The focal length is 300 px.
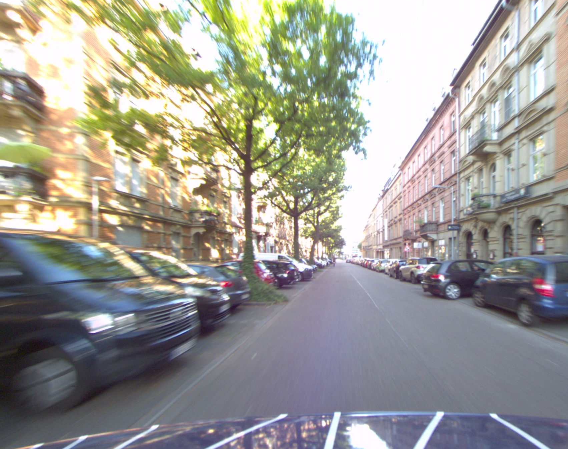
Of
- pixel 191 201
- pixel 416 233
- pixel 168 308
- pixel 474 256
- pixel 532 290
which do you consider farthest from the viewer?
pixel 416 233

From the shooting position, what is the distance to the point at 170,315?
4.19 m

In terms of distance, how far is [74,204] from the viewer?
13780 millimetres

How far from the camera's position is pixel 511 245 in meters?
15.4

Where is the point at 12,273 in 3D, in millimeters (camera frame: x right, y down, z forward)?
(-2674, 537, 3590)

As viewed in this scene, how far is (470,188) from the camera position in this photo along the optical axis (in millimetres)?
21068

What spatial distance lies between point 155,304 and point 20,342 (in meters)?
1.29

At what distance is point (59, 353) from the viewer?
3.29 m

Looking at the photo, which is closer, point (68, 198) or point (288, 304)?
point (288, 304)

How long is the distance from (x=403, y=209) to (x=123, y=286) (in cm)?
4392

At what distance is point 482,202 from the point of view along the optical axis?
59.1 feet

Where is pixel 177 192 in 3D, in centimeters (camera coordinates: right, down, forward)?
(-653, -190, 2168)

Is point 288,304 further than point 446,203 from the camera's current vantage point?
No

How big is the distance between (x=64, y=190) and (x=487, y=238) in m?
22.8

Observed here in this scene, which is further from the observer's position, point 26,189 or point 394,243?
point 394,243

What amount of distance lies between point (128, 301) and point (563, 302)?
7650 millimetres

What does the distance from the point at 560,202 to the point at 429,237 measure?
18902 mm

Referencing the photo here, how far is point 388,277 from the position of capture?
23.5m

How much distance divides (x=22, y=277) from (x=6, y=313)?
40 centimetres

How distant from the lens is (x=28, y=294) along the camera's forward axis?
3.45m

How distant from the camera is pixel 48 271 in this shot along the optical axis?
5175 mm

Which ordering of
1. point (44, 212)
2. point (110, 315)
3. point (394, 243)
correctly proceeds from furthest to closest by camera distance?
point (394, 243) > point (44, 212) > point (110, 315)

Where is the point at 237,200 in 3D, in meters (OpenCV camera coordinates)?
(-4.17, -2.18, 32.06)
